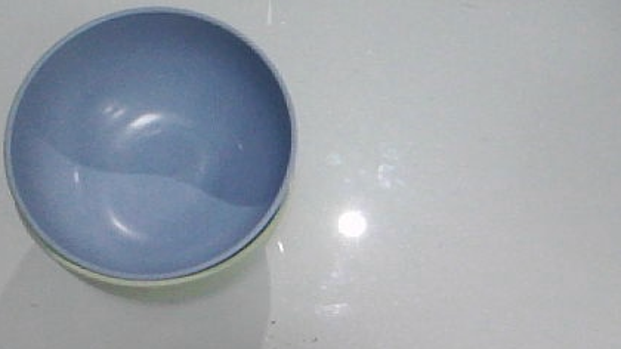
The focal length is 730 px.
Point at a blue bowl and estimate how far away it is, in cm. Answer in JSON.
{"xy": [150, 147], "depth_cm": 38.9}
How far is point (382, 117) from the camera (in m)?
0.45
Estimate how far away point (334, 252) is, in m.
0.40
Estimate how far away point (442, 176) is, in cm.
42.5
